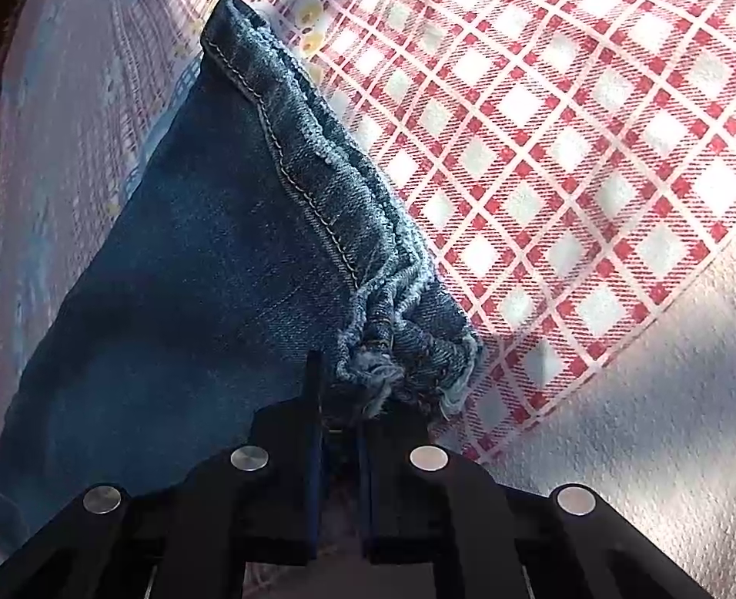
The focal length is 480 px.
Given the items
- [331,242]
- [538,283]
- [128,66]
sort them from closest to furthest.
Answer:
1. [538,283]
2. [331,242]
3. [128,66]

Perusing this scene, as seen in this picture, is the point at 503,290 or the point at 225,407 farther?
the point at 225,407

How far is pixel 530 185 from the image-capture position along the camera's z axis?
9.0 cm

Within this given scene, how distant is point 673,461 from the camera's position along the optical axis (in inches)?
2.81

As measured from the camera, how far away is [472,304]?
9.8cm

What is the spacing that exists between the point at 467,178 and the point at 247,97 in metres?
0.079

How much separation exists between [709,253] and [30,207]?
613 mm

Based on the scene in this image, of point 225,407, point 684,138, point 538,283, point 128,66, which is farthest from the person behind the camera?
point 128,66

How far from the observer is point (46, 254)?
36.5 cm

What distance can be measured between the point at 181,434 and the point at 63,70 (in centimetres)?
54.2

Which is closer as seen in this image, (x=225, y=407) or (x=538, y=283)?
(x=538, y=283)

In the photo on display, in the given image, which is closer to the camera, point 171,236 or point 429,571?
point 429,571

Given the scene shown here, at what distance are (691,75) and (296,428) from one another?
10.2cm

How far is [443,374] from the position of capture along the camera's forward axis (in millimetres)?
97

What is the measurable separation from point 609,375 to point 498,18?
0.079 m

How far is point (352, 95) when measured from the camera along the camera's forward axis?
0.119 metres

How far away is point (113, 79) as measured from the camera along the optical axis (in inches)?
11.11

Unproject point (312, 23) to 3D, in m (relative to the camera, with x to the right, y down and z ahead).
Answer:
(-0.017, -0.087, 0.132)

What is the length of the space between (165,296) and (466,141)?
11.3 centimetres

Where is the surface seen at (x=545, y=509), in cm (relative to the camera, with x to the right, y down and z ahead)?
(3.1, 3.7, 7.3)

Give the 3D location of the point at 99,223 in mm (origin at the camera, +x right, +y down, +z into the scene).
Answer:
(-164, -43, 257)

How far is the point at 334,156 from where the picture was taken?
0.114 meters

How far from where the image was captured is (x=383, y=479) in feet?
0.263
